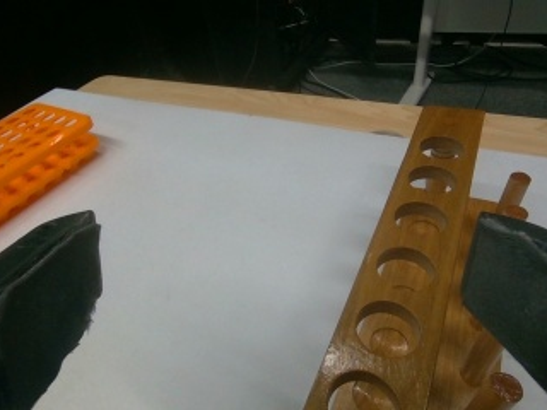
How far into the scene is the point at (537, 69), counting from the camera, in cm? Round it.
167 cm

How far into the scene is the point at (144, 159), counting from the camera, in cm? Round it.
40 cm

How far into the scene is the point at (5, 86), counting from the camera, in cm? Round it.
90 cm

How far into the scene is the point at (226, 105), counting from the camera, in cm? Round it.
52 cm

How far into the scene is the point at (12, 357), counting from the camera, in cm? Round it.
6 cm

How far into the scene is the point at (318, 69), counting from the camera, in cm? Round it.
198 cm

